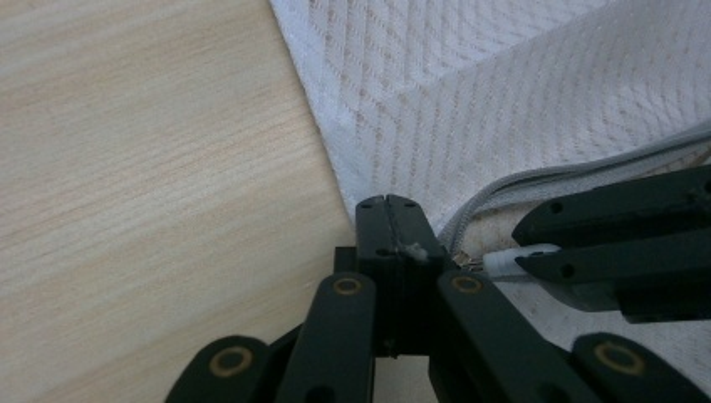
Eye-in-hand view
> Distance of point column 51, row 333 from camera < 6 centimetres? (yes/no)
No.
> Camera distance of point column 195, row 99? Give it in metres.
0.11 metres.
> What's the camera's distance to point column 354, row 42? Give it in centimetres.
11 centimetres.
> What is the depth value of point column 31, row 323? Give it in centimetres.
10 centimetres.
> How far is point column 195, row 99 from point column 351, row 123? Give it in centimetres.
5 centimetres.
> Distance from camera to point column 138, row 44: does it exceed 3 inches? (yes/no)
Yes.
